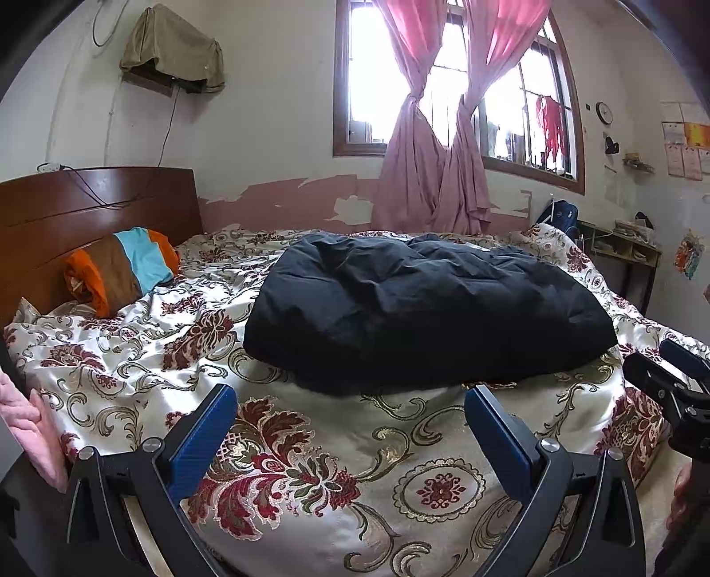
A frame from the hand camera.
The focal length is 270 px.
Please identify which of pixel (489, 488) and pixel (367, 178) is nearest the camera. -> Pixel (489, 488).
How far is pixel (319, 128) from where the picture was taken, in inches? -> 52.1 in.
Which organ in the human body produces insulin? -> The pancreas
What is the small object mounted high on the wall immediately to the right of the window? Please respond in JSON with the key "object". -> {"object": "wall clock"}
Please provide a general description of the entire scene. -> The photo shows a bedroom with a large bed that has a dark wooden headboard and a shiny floral cover, on which a bulky dark padded item lies. Behind the bed are a bright window and a wall with peeling paint, while a desk stands to the right. Black gripper parts with blue pads are visible in the foreground.
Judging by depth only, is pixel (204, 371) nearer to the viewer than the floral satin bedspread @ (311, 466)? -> No.
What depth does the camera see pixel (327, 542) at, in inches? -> 6.2 in.
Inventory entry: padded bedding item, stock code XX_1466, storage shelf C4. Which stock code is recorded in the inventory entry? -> The recorded stock code is XX_1466.
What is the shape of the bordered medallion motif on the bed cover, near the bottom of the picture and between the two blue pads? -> The medallion motif is roughly oval.
